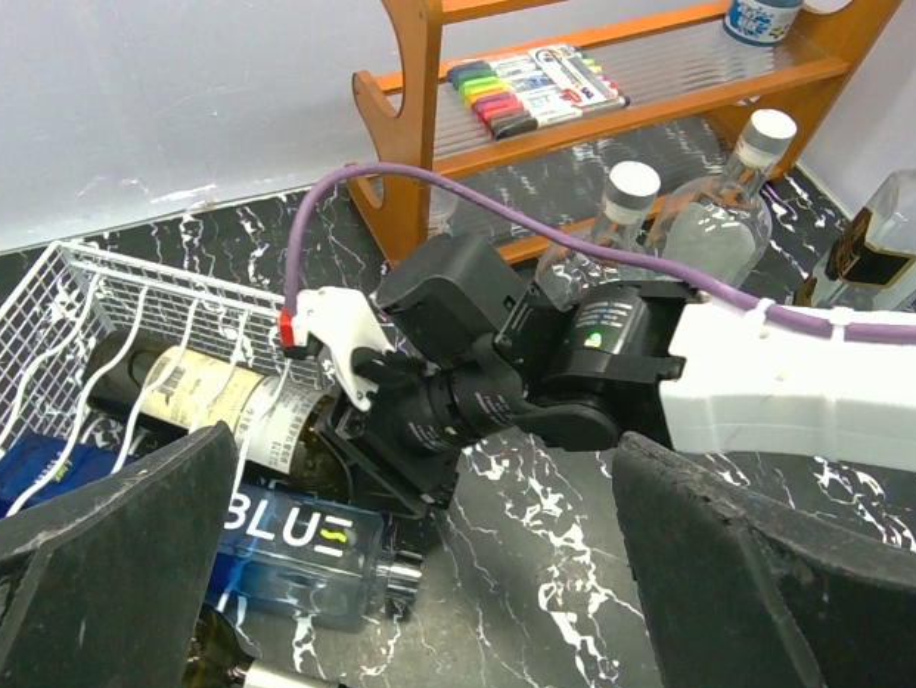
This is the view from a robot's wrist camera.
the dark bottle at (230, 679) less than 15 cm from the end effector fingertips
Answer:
No.
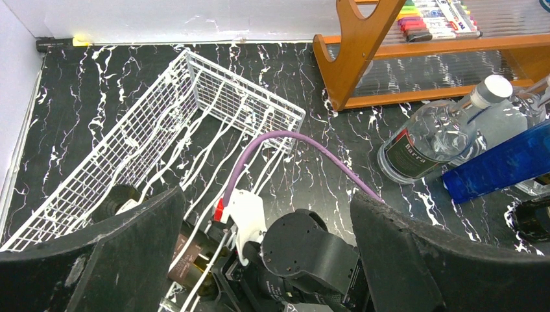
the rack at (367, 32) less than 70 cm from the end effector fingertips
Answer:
Yes.
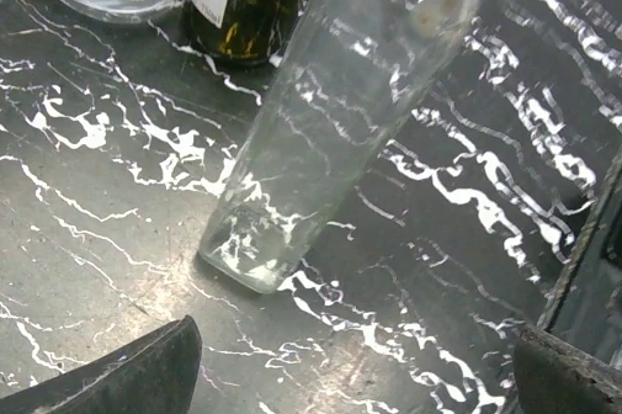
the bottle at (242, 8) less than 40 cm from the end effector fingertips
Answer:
Yes.
